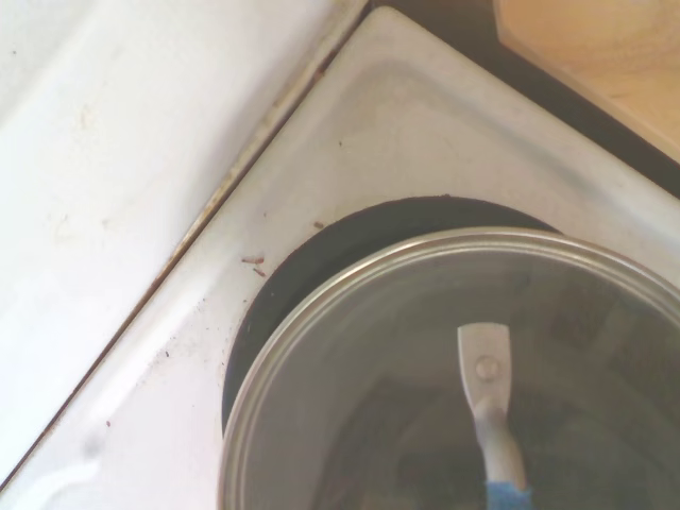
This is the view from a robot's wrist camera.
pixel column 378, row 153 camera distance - 28.7 centimetres
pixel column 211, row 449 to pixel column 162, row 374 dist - 4.0 centimetres
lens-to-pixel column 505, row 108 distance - 28.0 centimetres
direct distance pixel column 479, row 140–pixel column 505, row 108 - 1.7 centimetres
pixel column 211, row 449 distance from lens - 28.1 centimetres
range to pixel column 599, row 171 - 27.5 centimetres
